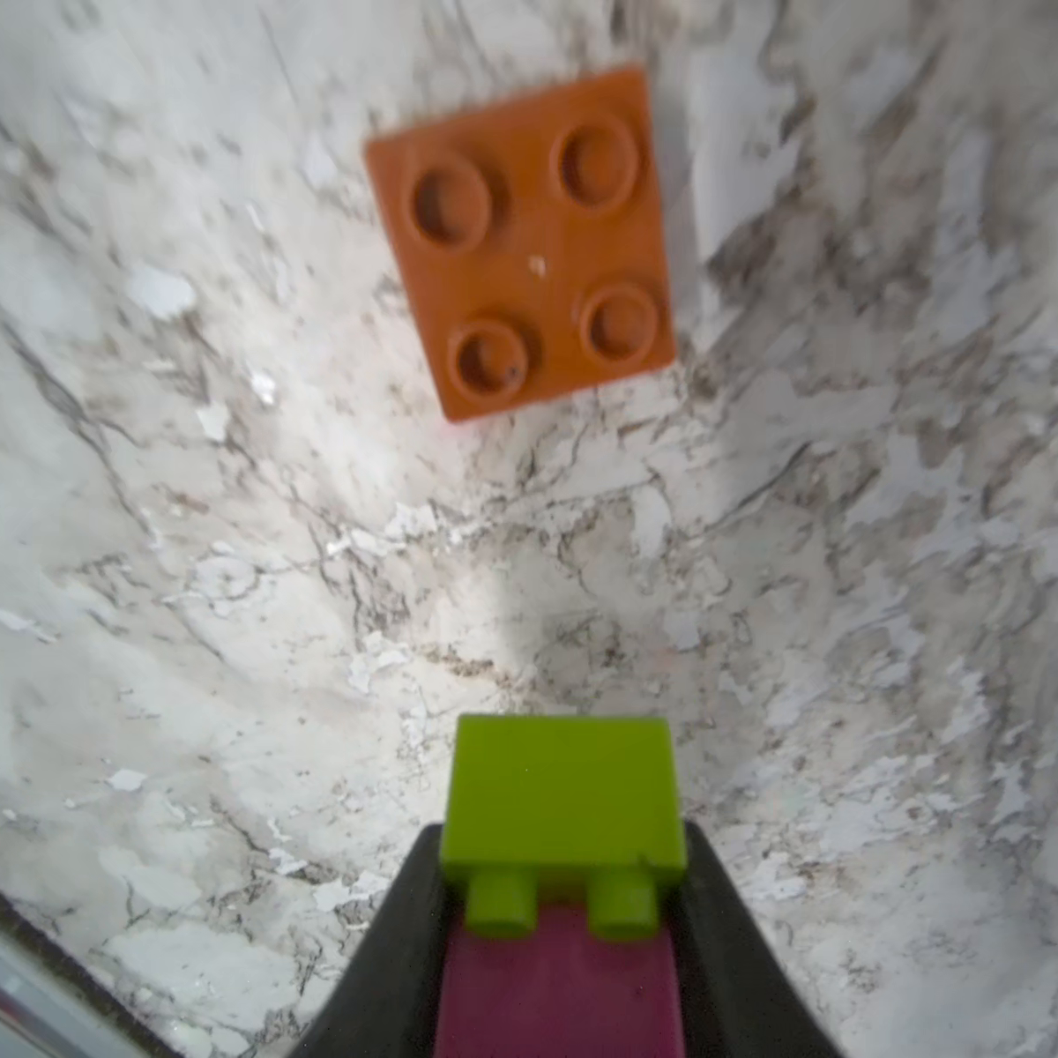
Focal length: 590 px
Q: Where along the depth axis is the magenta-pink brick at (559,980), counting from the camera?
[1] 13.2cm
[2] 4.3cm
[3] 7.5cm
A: [3]
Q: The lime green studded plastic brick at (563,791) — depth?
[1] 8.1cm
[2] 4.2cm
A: [1]
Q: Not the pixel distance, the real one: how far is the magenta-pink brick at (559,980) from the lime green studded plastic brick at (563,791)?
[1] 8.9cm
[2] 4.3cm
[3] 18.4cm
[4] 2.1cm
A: [4]
